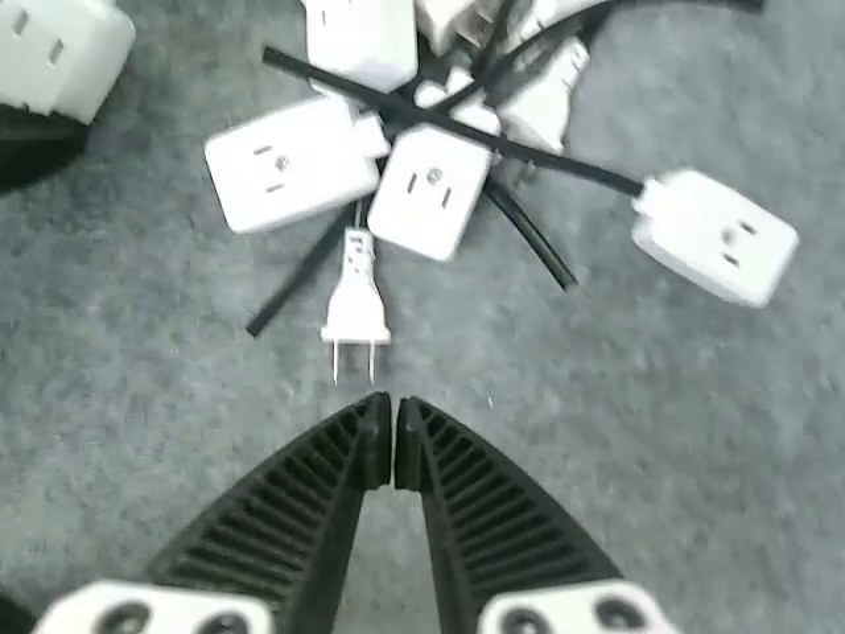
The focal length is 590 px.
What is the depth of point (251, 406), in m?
0.22
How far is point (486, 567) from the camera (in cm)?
8.6
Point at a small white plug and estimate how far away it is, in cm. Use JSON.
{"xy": [357, 322], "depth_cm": 20.5}
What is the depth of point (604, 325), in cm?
22.7
